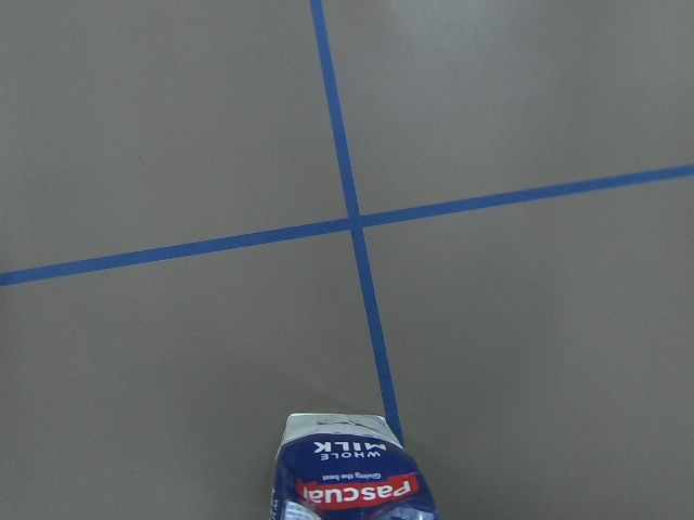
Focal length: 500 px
Can you see the milk? (yes/no)
=> Yes
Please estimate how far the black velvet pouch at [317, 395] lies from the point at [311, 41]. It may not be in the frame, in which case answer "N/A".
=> N/A
